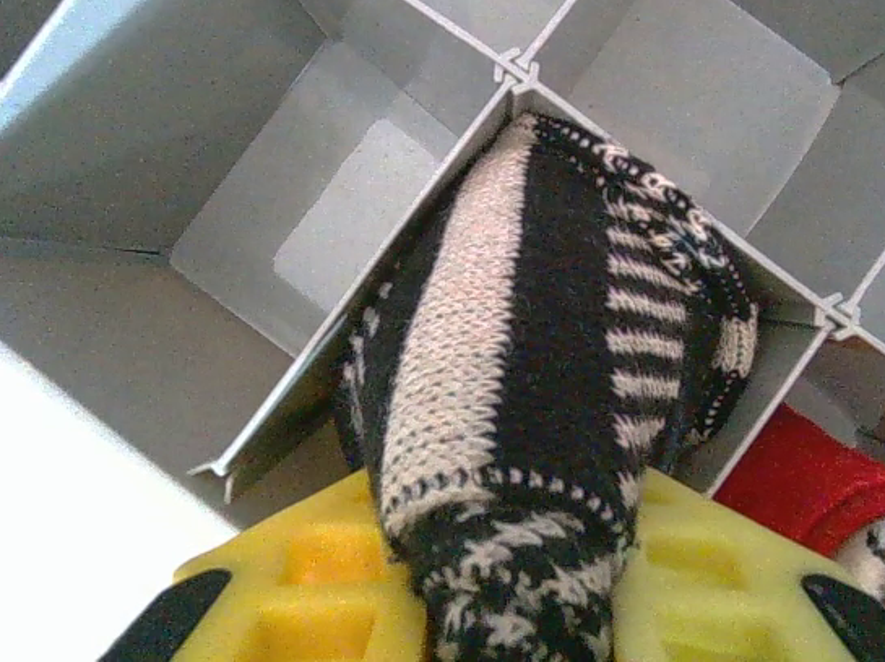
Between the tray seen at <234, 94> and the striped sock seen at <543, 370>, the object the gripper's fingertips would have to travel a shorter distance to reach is the striped sock.
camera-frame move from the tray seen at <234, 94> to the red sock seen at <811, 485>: 0.109m right, 0.073m down and 0.055m back
